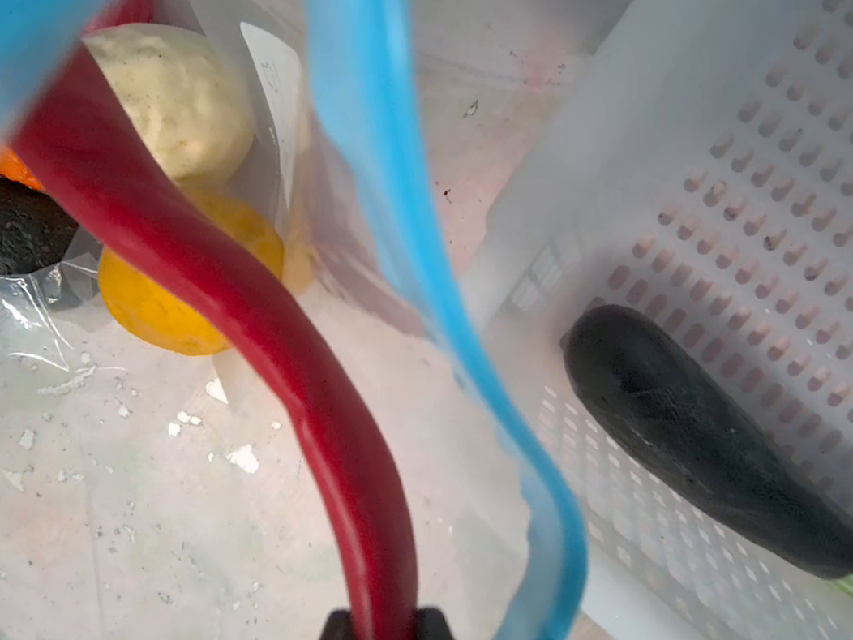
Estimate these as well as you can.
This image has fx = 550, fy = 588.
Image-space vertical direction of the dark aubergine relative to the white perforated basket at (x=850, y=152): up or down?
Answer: down
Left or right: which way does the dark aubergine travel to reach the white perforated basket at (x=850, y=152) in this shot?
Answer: right
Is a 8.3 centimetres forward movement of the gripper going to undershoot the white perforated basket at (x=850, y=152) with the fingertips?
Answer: yes
